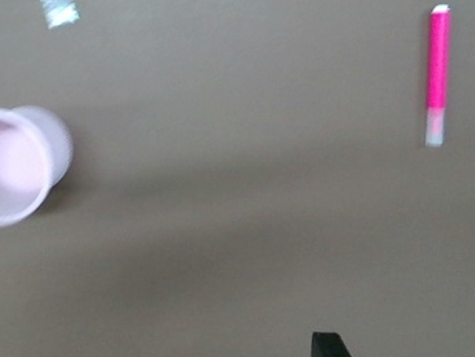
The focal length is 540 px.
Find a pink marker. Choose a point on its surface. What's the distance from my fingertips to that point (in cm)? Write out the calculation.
Where the fingertips would meet: pixel (155, 344), depth ~ 16.4 cm
Pink marker: pixel (438, 46), depth ~ 49.5 cm
Forward = object depth - fingertip depth = 49.5 - 16.4 = 33.1 cm
Right of the fingertips ~ 24.2 cm
Down from the fingertips ~ -15.1 cm
Distance = sqrt(forward**2 + right**2 + down**2) = sqrt(33.1**2 + 24.2**2 + (-15.1)**2) = 43.7 cm
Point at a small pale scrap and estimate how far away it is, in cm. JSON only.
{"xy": [61, 10], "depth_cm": 48.5}
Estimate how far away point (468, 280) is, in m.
0.540
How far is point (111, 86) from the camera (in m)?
0.497
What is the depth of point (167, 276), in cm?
52.8
